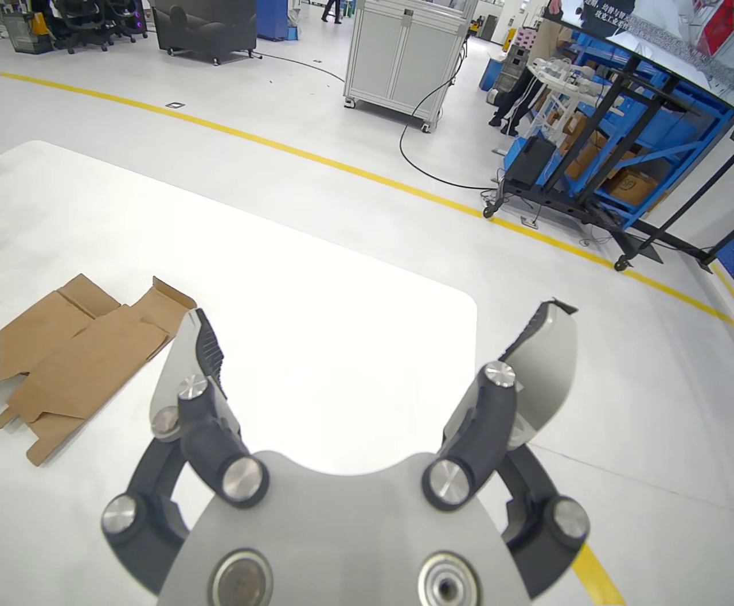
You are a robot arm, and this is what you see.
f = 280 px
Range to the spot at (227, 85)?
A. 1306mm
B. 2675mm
B
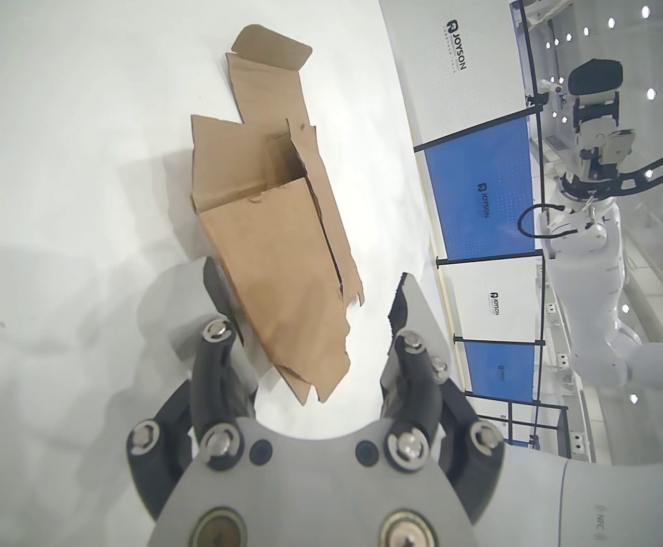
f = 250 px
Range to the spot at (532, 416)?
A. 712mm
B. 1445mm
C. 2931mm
C
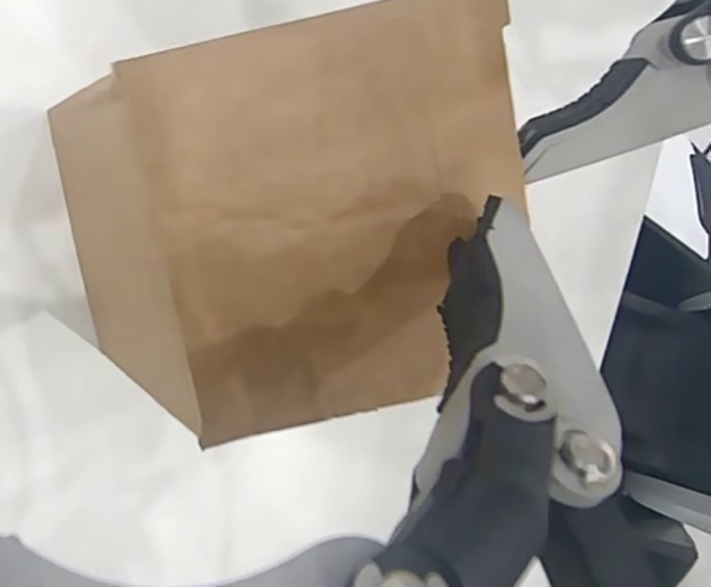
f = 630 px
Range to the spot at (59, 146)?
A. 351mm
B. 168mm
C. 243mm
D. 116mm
B
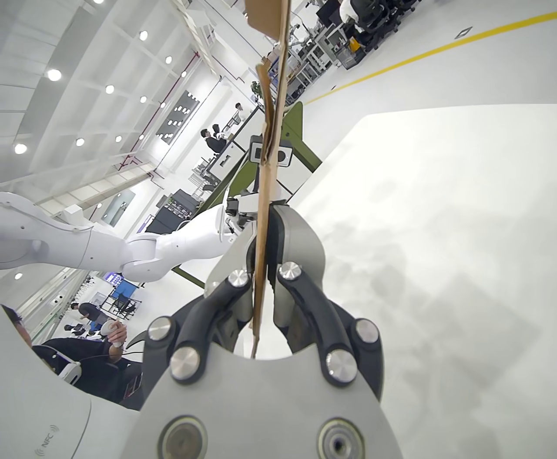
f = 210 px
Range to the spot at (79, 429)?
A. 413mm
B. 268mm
B
